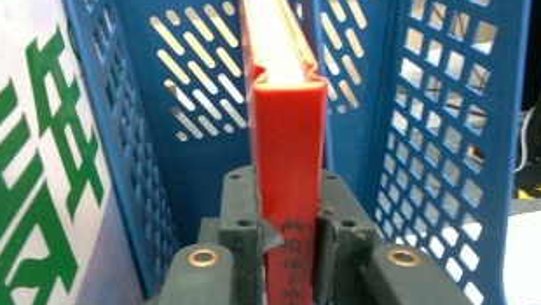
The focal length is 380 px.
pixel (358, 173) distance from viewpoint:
310 millimeters
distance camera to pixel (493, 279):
195 millimeters
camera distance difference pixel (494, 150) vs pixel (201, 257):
109 millimeters
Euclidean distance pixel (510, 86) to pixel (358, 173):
154 millimeters
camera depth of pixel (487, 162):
186 millimeters
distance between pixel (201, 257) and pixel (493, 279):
182 millimeters
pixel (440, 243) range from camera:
234 millimeters
